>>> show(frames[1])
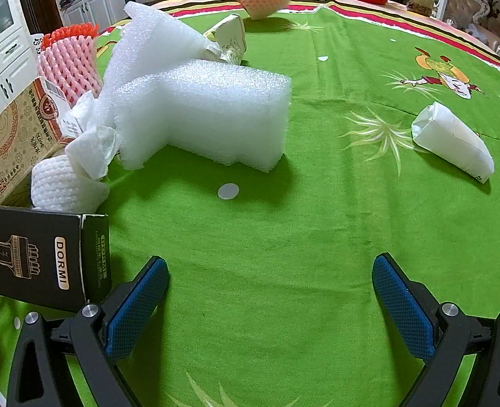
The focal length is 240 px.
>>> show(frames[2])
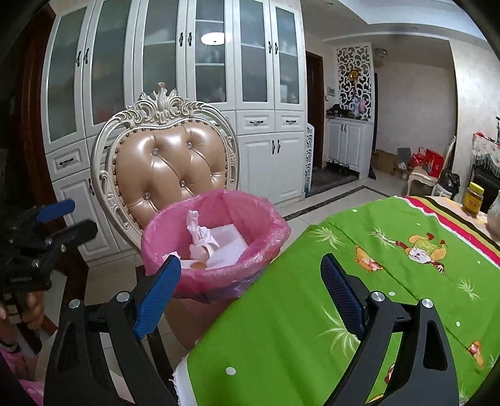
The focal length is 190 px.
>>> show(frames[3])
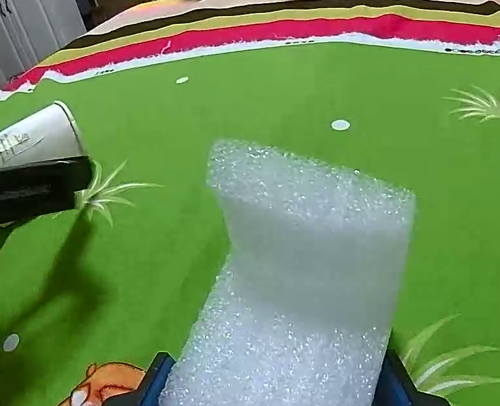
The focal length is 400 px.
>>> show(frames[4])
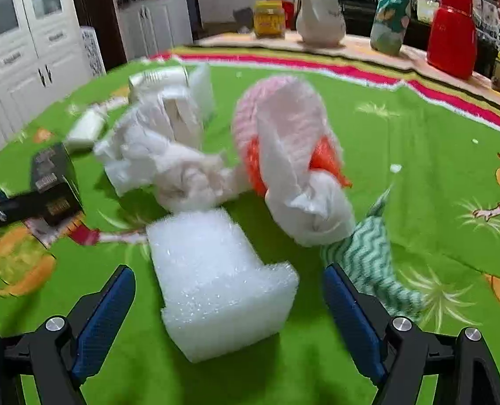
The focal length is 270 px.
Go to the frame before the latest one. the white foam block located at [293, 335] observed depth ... 0.09m.
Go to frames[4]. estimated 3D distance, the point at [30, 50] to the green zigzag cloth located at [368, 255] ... 1.99m.
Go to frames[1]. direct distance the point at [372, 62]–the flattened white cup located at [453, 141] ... 0.16m.
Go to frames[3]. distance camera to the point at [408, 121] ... 0.21m.
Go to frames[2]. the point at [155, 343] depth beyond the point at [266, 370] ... 0.57m.
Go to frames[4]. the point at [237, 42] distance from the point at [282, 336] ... 0.69m.
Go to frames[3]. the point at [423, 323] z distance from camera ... 0.12m.
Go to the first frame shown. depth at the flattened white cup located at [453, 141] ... 0.12m.
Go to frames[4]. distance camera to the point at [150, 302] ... 0.15m.
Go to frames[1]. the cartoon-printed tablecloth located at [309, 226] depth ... 0.12m.
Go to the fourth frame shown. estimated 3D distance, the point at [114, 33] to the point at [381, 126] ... 3.55m.
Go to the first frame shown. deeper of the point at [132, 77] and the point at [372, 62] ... The point at [372, 62].
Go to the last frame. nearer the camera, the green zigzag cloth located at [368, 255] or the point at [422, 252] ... The green zigzag cloth located at [368, 255].
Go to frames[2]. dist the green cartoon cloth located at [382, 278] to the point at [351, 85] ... 3.59m.
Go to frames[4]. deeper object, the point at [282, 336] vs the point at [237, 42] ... The point at [237, 42].
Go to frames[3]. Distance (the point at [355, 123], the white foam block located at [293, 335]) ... 0.15m.
